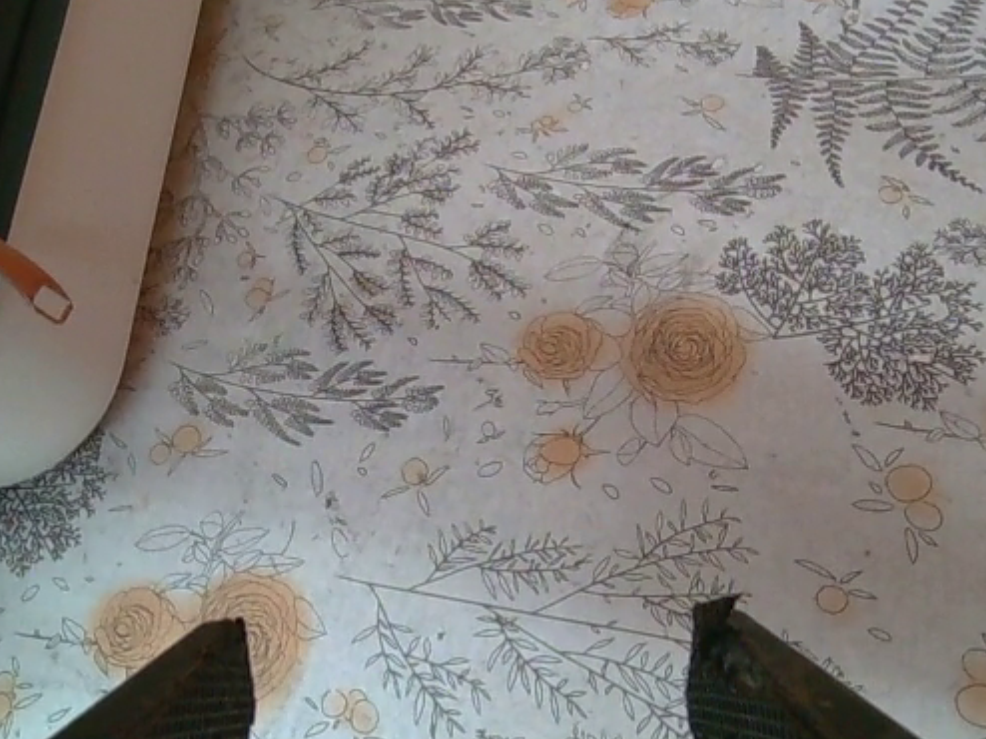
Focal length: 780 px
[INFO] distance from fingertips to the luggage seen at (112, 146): 25 centimeters
